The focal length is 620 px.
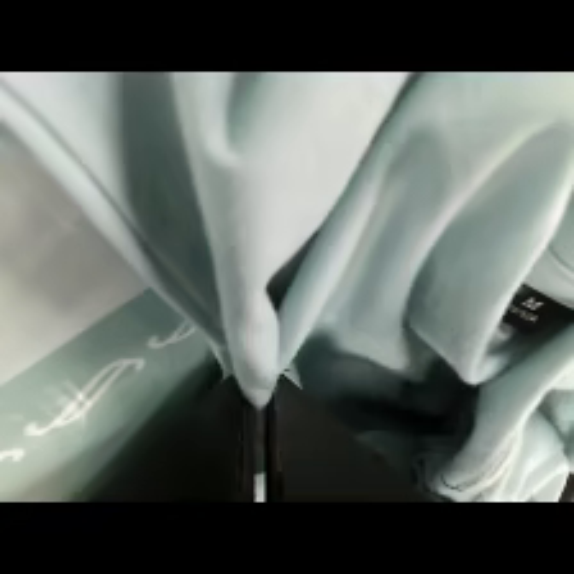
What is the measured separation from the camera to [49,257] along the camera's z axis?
121 millimetres

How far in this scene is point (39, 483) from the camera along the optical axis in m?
0.15

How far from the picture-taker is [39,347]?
0.431 ft

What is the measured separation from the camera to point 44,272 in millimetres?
122

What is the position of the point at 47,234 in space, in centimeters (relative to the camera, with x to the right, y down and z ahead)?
(-4.2, -1.2, 11.8)

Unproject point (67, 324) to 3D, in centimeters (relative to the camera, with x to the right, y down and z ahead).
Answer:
(-4.3, 0.6, 13.3)

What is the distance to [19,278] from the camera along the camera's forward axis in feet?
0.39

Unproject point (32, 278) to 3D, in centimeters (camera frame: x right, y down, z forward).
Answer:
(-4.6, -0.4, 12.1)

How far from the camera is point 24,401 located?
13.5cm

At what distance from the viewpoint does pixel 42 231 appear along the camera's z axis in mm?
117

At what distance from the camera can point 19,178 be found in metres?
0.11

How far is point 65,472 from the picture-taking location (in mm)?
155
